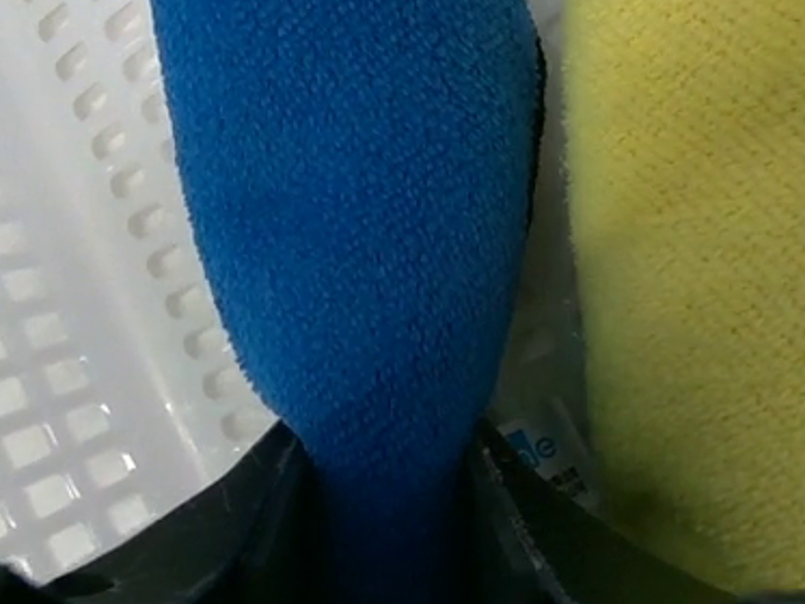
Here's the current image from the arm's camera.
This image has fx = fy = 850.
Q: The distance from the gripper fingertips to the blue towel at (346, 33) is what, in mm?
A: Approximately 70 millimeters.
